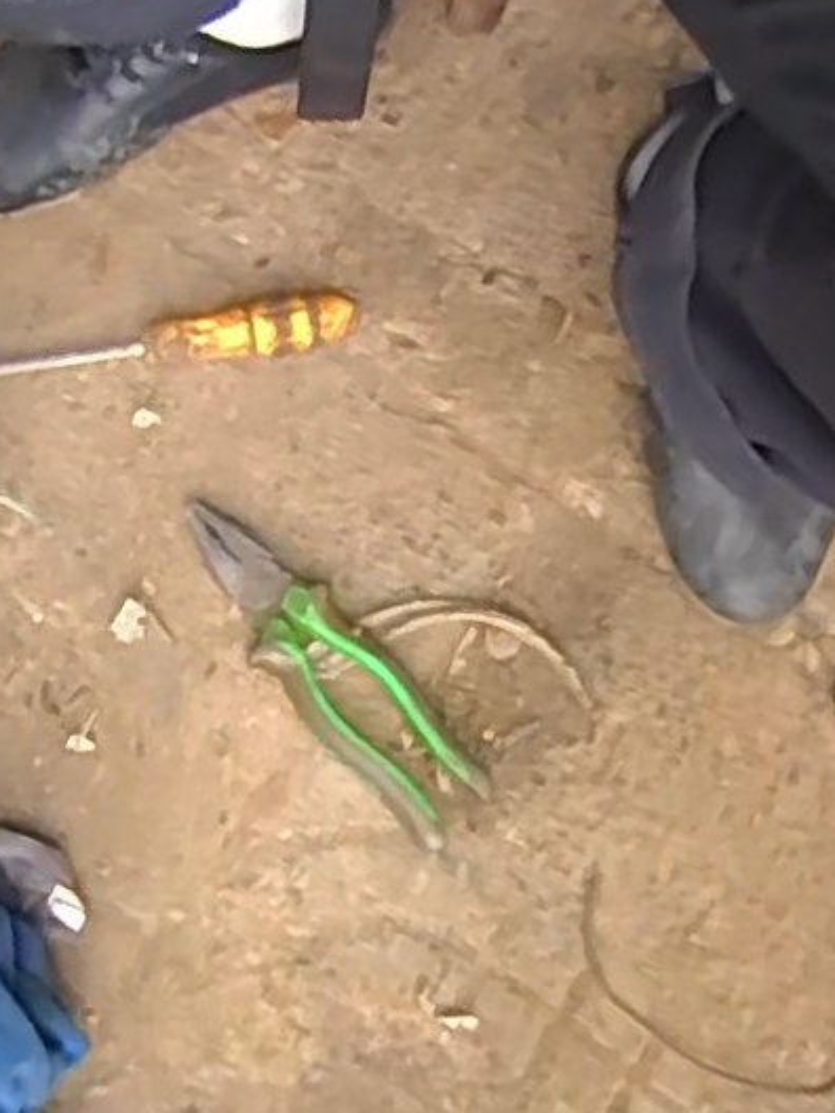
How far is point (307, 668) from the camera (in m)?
0.626
